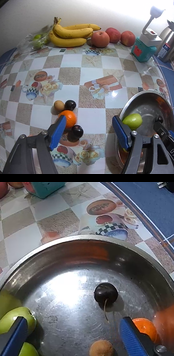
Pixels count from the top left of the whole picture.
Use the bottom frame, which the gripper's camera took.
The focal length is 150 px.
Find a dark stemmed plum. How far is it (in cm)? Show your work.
Location: (106, 295)
Edge pixels: (97, 284), (113, 304)
Size in pixels = sqrt((113 - 97)**2 + (304 - 284)**2) = 26 px
Actual size ~ 2.8 cm
Distance from the camera = focal length * actual size / size in pixels = 150 * 2.8 / 26 = 16.2 cm
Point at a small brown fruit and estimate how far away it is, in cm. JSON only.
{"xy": [100, 351], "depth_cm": 13.5}
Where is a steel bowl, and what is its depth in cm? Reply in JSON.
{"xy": [123, 256], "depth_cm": 16.9}
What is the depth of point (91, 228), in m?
0.218
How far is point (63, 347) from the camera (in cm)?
16.6
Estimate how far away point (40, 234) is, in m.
0.232
